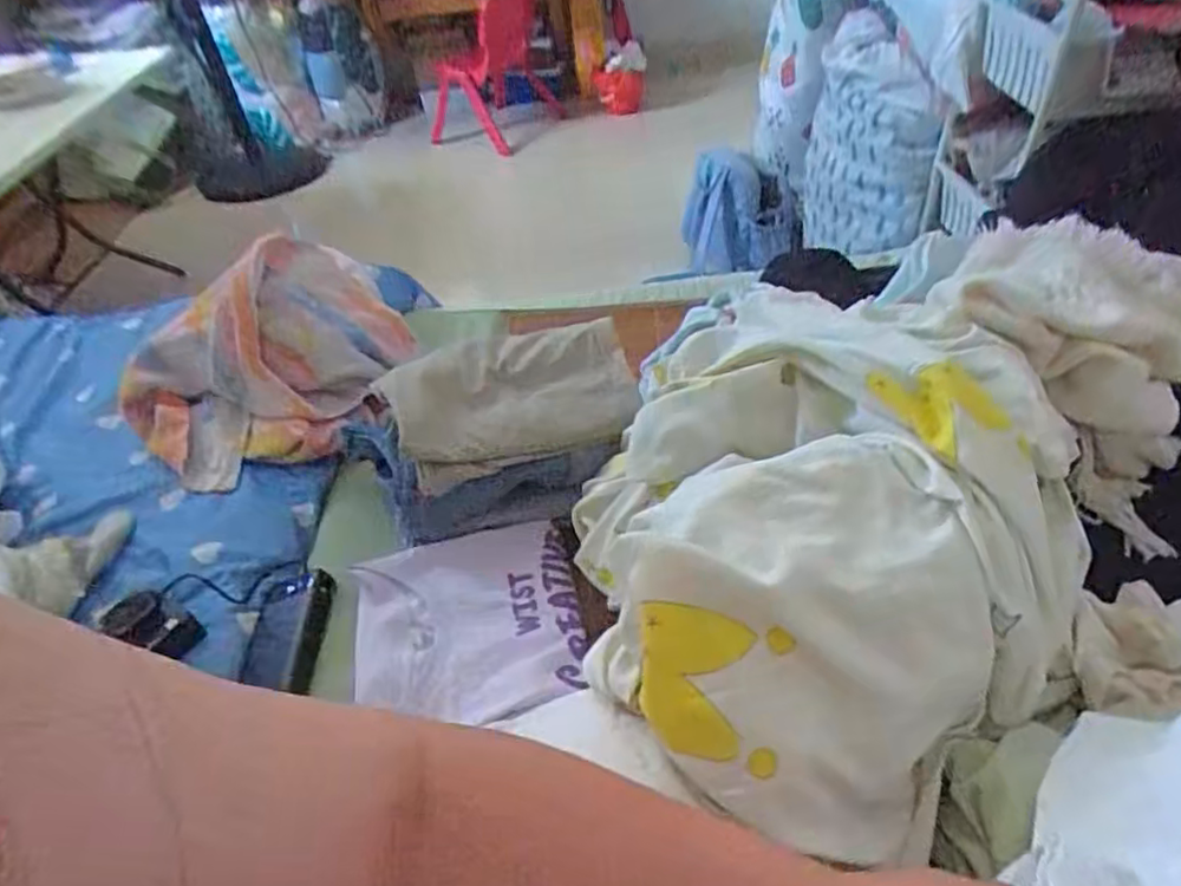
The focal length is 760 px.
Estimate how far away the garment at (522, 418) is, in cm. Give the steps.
Edge pixels: (397, 440), (630, 364)
True span ≈ 26.4 cm
Span in pixels = √((630 − 397)² + (440 − 364)²) = 245 px
Distance from the camera = focal length × true span / span in pixels = 760 × 26.4 / 245 = 81.9 cm
